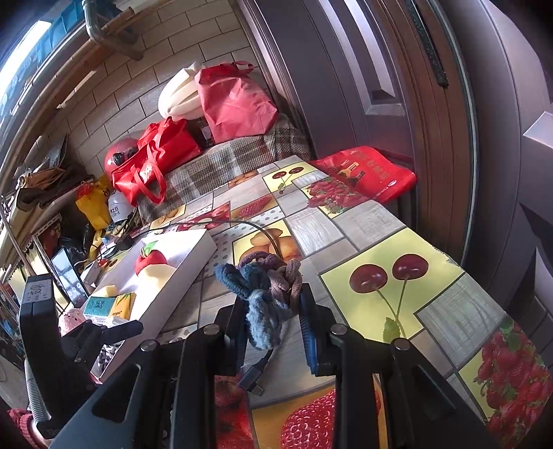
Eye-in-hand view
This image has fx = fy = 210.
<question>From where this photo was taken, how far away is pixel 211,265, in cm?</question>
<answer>33.2 centimetres</answer>
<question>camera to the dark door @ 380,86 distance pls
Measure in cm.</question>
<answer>43.0 centimetres</answer>
